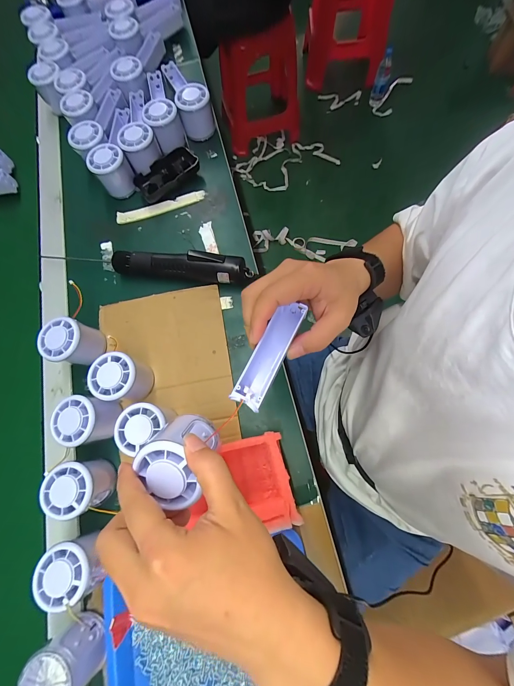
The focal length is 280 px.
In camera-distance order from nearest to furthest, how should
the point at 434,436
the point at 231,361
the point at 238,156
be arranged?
the point at 434,436, the point at 231,361, the point at 238,156

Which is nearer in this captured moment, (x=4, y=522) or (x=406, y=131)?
(x=4, y=522)

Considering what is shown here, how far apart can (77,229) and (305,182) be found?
120.7 centimetres

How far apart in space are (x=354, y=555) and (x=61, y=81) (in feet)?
3.075

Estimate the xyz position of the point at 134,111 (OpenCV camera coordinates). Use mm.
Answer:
(-210, -397, 478)

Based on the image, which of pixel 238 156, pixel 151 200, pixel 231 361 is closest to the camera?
pixel 231 361

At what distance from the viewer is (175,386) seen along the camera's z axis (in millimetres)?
377

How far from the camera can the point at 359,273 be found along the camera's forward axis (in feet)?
0.969

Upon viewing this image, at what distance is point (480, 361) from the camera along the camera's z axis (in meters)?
0.209

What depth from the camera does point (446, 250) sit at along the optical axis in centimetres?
26.8

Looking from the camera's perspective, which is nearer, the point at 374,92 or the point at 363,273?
the point at 363,273

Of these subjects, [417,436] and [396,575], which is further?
[396,575]

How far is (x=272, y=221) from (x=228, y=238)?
3.770ft

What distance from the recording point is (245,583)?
0.162 metres

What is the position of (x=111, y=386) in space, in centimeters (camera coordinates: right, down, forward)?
(-16.7, 5.0, 32.1)

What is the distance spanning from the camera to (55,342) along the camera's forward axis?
13.54 inches

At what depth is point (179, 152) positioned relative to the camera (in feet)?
1.474

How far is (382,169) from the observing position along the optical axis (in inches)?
59.20

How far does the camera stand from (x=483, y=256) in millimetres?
222

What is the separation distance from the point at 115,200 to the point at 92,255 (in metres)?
0.104

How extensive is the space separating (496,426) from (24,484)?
689 millimetres

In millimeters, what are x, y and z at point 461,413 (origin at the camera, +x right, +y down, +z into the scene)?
(170, 58, 232)

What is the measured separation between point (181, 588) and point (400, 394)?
10.23 inches
